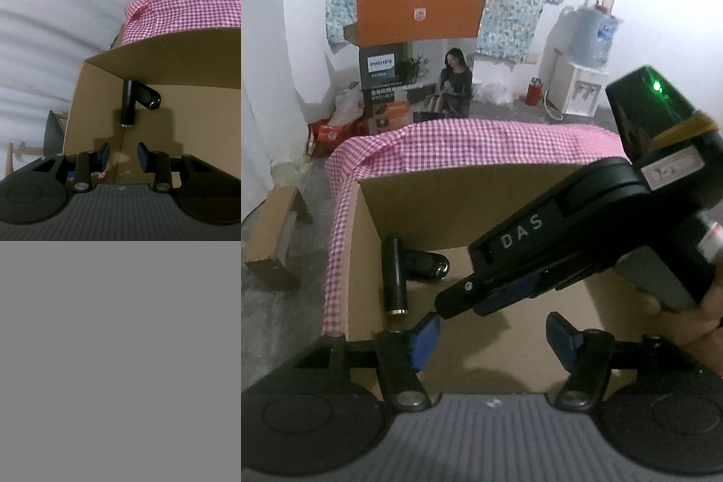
[request] I need to know which of the small open carton at column 278, row 237 and the surface at column 376, row 48 is farther from the camera.
[reply] The surface at column 376, row 48.
[request] How far into the scene is the surface at column 553, row 153, counting from the camera?
[reply] Roughly 463 millimetres.
[request] The pink checked cloth at column 475, row 144 and the black oval key fob at column 426, row 264: which one is nearer to the camera?
[reply] The black oval key fob.
[request] Estimate the distance between the camera and the cardboard box at column 431, row 193.
[reply] Roughly 262 millimetres.
[request] In this picture, how far from the camera is the black cylinder at column 395, row 276?
[reply] Roughly 262 millimetres.
[request] Depth-wise, which is further back, the surface at column 331, row 120 or the surface at column 534, row 150?
[reply] The surface at column 331, row 120.
[request] Kindly provide the distance between the cardboard box at column 431, row 193 and the black cylinder at column 395, row 276.
[reply] Roughly 89 millimetres.
